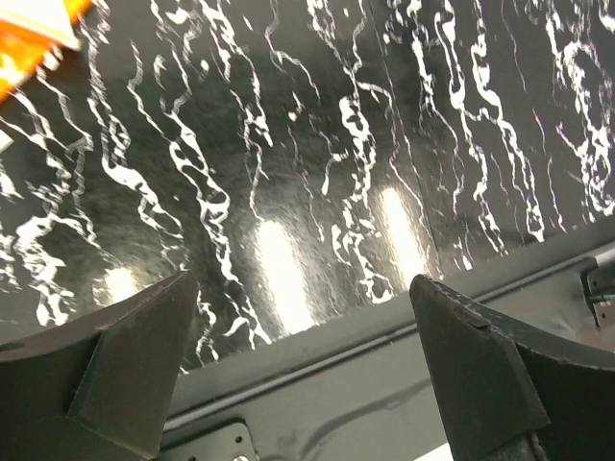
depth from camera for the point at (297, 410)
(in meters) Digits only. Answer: 0.343
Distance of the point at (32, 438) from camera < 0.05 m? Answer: No
